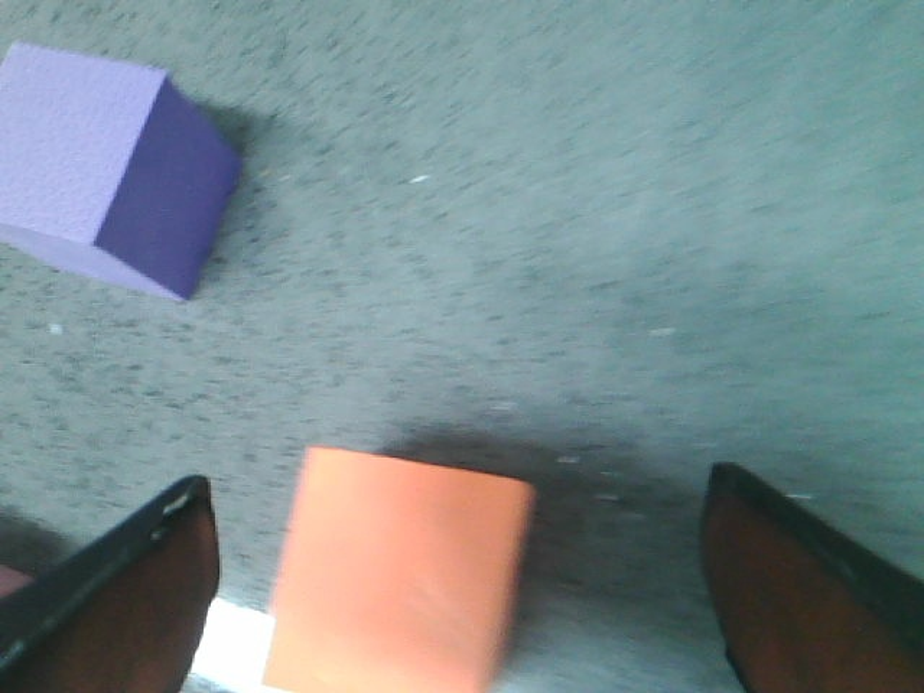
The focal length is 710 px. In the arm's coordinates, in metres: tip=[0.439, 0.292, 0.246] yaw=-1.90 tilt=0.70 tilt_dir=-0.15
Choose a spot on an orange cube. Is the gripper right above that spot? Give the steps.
Orange cube: at (396, 588)
Spot straight below the gripper: (515, 540)
Offset right in the picture ~ -0.030 m
Offset up in the picture ~ -0.010 m
Picture right, in the arm's axes = (cos(yaw), sin(yaw)) = (cos(-1.90), sin(-1.90)) = (-0.323, -0.946)
Picture up, in the arm's axes = (-sin(yaw), cos(yaw)) = (0.946, -0.323)
Move = offset right * picture right + offset up * picture up = -0.030 * (-0.323, -0.946) + (-0.010) * (0.946, -0.323) = (0.000, 0.032) m
Goal = tip + move = (0.439, 0.292) + (0.000, 0.032) = (0.439, 0.324) m
Length of the move = sqrt(0.000**2 + 0.032**2) = 0.032 m
Lined up (within 0.02 m)? 0.032 >= 0.02, so no
